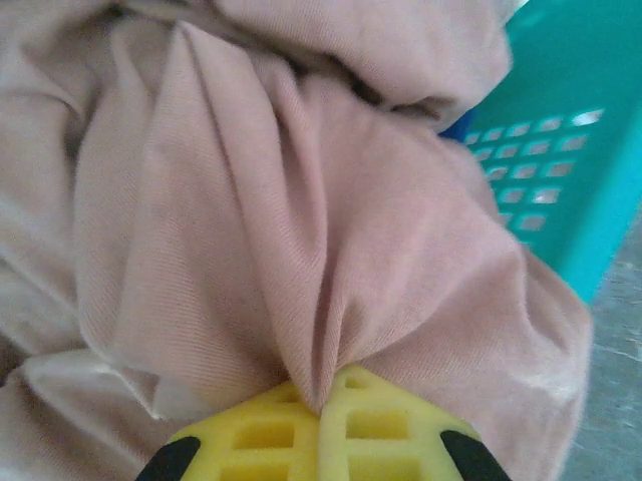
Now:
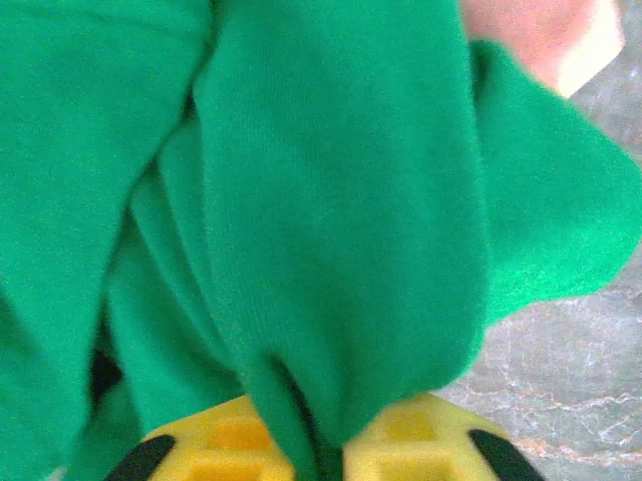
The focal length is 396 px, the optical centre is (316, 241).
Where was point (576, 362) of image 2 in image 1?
out of view
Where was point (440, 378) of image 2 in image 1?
moved
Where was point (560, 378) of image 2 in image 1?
out of view
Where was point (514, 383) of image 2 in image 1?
out of view
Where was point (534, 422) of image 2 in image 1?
out of view
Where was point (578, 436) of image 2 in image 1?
out of view
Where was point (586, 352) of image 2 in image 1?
out of view
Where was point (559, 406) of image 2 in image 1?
out of view
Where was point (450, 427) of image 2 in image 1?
on the gripper
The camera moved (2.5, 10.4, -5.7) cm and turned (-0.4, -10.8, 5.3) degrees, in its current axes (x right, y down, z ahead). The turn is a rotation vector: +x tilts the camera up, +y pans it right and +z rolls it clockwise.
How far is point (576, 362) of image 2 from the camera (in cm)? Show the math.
Same point in image 1: out of view, so can't triangulate
Estimated depth ≈ 25.5 cm
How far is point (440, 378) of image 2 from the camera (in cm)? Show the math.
Same point in image 1: it moved, so can't triangulate
Estimated depth ≈ 7.4 cm
